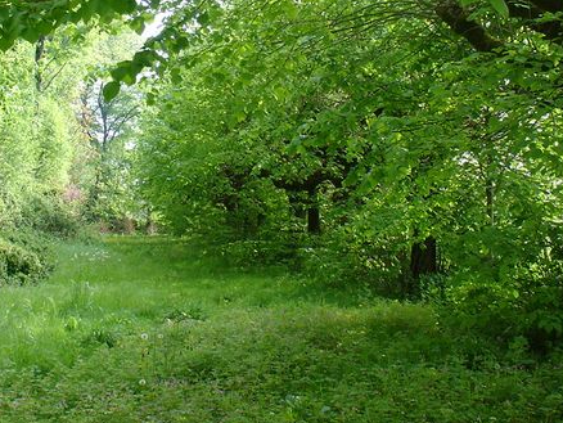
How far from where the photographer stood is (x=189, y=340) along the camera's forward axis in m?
8.39

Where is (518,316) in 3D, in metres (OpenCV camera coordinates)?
(2.26, 1.00, 8.15)

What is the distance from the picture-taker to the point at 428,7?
827 cm

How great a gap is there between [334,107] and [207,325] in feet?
9.90

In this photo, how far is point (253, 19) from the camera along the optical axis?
763 cm

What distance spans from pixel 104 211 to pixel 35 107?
34.2 ft

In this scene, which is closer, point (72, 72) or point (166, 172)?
point (166, 172)

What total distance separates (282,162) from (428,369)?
13.2 feet

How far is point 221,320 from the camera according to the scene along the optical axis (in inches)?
393

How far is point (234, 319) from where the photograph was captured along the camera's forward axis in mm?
10069

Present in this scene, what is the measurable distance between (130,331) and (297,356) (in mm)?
2591

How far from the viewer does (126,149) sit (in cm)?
2750

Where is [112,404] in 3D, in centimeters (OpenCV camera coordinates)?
(-127, 143, 584)

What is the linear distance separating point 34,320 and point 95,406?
3955 mm

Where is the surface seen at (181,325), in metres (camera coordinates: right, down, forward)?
(-1.21, 1.37, 9.46)

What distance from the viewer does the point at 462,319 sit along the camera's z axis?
27.0 feet

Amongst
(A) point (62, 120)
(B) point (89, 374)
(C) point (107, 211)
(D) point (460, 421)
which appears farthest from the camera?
(C) point (107, 211)

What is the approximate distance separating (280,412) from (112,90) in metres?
3.44

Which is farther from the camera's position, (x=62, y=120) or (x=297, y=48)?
(x=62, y=120)

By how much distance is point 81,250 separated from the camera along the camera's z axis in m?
20.7

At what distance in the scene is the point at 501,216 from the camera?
8157mm

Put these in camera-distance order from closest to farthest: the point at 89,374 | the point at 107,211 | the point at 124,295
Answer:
the point at 89,374
the point at 124,295
the point at 107,211

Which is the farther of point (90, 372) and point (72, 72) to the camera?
point (72, 72)
